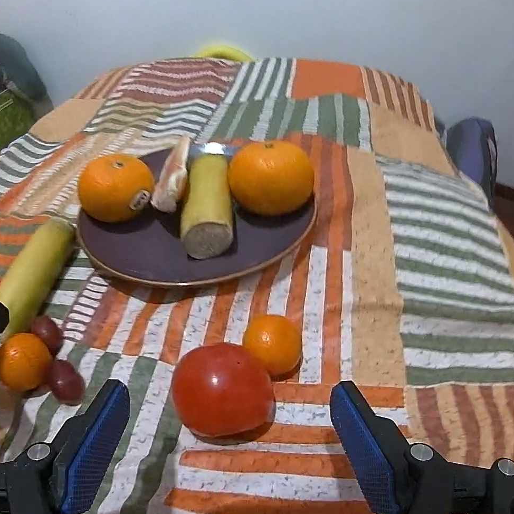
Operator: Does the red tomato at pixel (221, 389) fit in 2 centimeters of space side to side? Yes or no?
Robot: no
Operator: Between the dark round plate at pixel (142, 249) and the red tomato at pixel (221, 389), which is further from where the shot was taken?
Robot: the dark round plate
